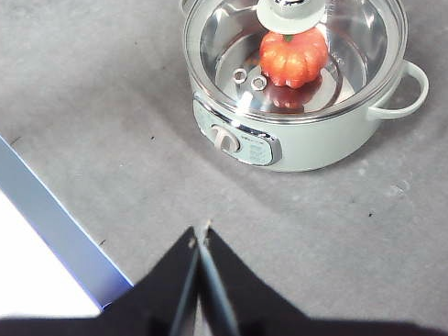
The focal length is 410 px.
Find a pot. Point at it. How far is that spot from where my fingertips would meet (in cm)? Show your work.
Where the fingertips would meet: pixel (199, 237), depth ~ 13.4 cm
Pot: pixel (302, 137), depth ~ 42.6 cm
Forward = object depth - fingertip depth = 42.6 - 13.4 = 29.2 cm
Right of the fingertips ~ 10.6 cm
Down from the fingertips ~ -4.7 cm
Distance = sqrt(forward**2 + right**2 + down**2) = sqrt(29.2**2 + 10.6**2 + (-4.7)**2) = 31.4 cm
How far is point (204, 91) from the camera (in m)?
0.45
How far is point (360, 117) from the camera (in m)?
0.42
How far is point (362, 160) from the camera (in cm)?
51.9
